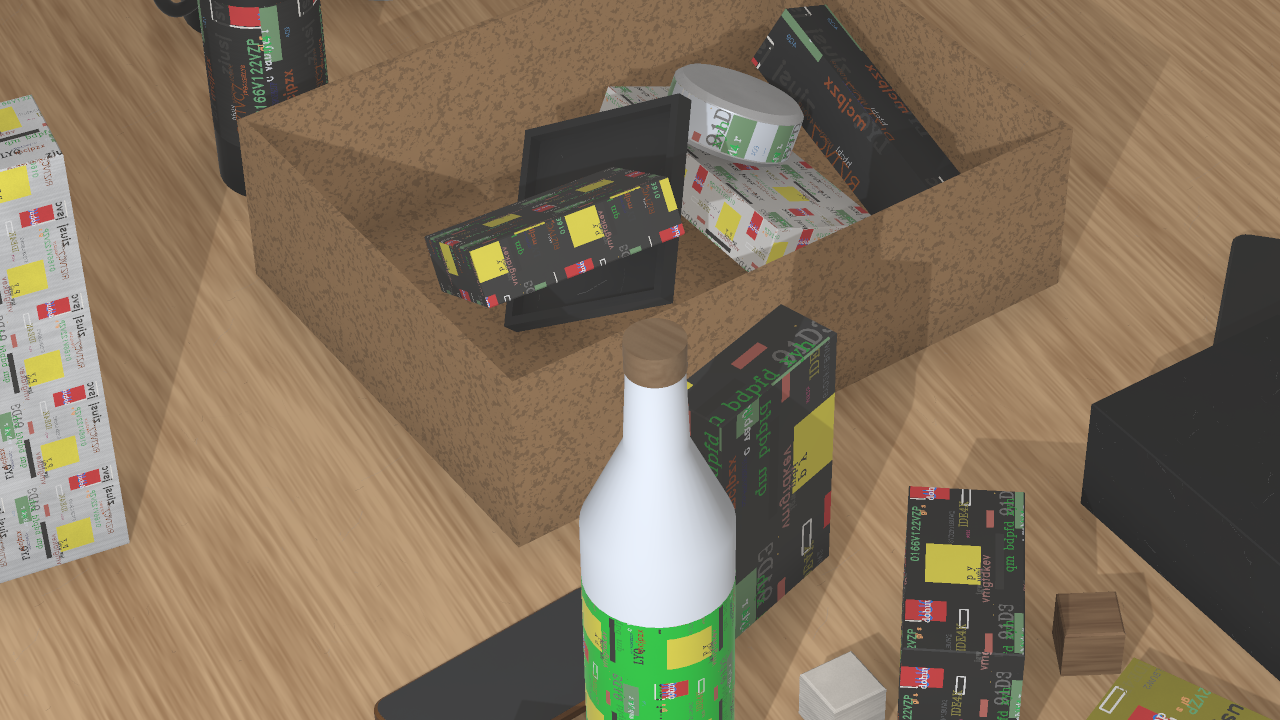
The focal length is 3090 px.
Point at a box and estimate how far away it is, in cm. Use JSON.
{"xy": [963, 605], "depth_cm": 159.6}
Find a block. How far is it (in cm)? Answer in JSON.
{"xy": [1088, 633], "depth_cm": 164.4}
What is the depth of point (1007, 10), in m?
2.14
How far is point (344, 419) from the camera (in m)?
1.83
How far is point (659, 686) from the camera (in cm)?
151.6
